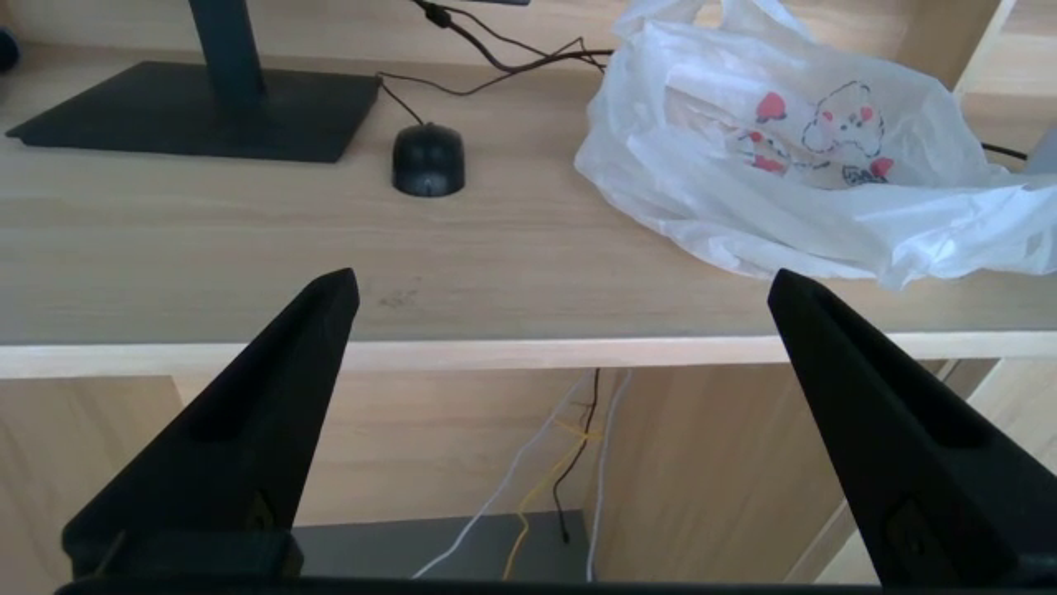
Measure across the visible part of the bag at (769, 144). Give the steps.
True span ≈ 28.2 cm
Edge pixels: (610, 65), (1027, 274)
Apparent span = sqrt((1027 - 610)^2 + (274 - 65)^2) = 466 px
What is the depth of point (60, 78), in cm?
49.5
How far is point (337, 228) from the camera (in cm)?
32.9
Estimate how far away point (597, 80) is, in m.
0.628
